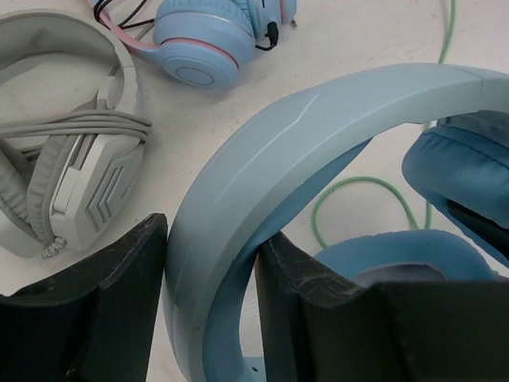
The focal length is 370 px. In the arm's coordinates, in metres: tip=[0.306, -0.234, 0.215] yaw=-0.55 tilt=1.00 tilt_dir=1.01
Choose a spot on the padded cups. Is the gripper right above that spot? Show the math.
Padded cups: at (475, 173)
Where the gripper would land: (209, 223)
Offset right in the picture ≈ 0.096 m
Offset up in the picture ≈ 0.018 m
Picture right, in the arm's axes = (cos(yaw), sin(yaw)) = (cos(-0.55), sin(-0.55)) = (0.853, -0.523)
Picture up, in the arm's axes = (-sin(yaw), cos(yaw)) = (0.523, 0.853)
Move = offset right × picture right + offset up × picture up = 0.096 × (0.853, -0.523) + 0.018 × (0.523, 0.853) = (0.091, -0.035) m
New position = tip + move = (0.306, -0.234) + (0.091, -0.035) = (0.397, -0.269) m
Length of the move = √(0.091² + (-0.035)²) = 0.097 m
Lined up (within 0.02 m)? 0.097 ≥ 0.02, so no
